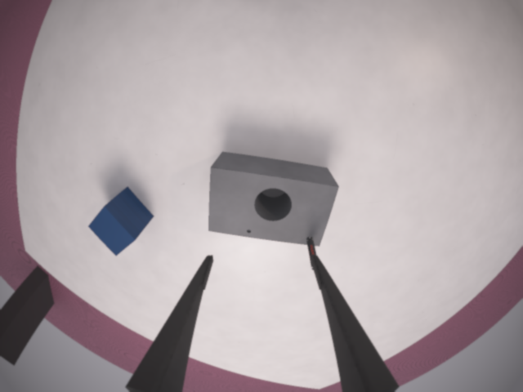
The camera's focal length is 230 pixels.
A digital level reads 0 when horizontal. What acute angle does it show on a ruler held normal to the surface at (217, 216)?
Approximately 90 deg.
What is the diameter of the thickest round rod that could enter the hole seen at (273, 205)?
Approximately 39 millimetres.
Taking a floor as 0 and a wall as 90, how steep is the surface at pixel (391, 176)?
Approximately 0 deg.
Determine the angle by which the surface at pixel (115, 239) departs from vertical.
Approximately 90 deg.
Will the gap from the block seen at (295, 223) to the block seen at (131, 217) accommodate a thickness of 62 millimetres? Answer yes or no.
Yes.
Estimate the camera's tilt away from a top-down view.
Approximately 27 deg.
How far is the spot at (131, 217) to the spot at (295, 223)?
Approximately 217 millimetres.
